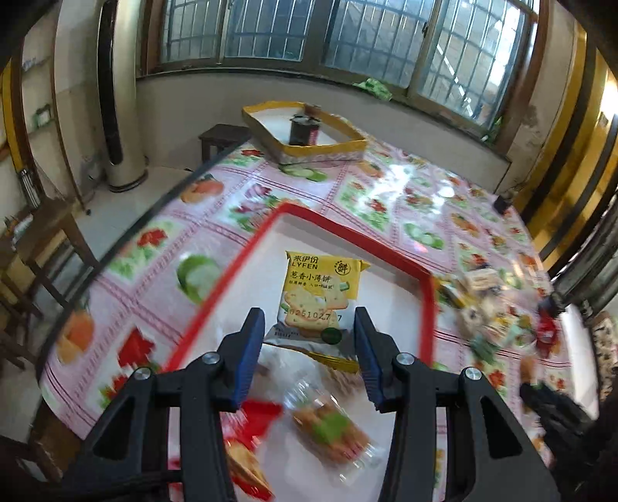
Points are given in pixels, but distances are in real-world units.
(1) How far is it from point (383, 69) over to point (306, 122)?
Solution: 120.9 centimetres
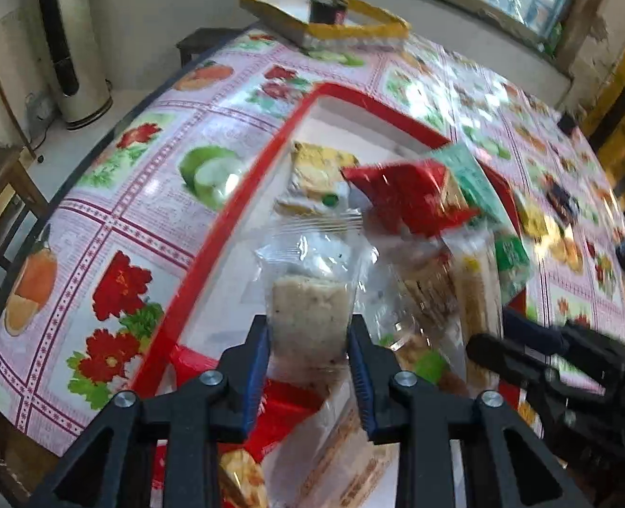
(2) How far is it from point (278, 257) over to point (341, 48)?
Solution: 32.4 centimetres
